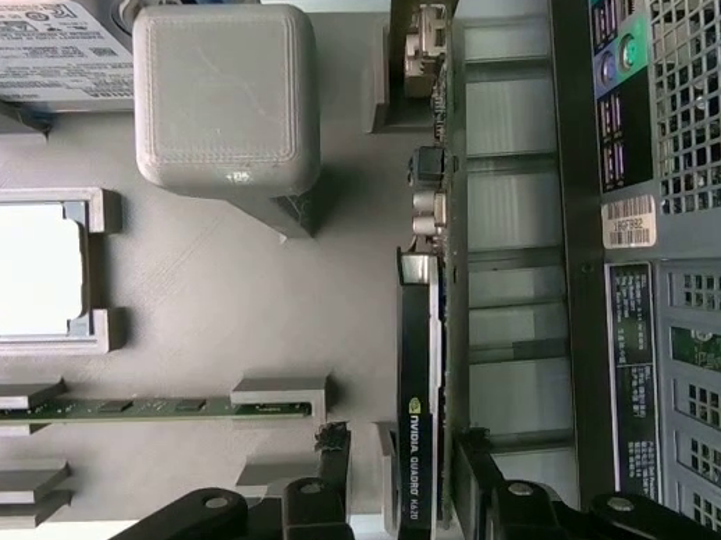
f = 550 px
viewer distance to the graphics card at [416, 366]: 15.0 cm.
pixel [13, 418] compared to pixel [670, 134], nearer: Pixel [670, 134].
pixel [291, 443] depth estimate: 22.6 cm.
camera range to pixel [81, 196]: 21.3 cm.
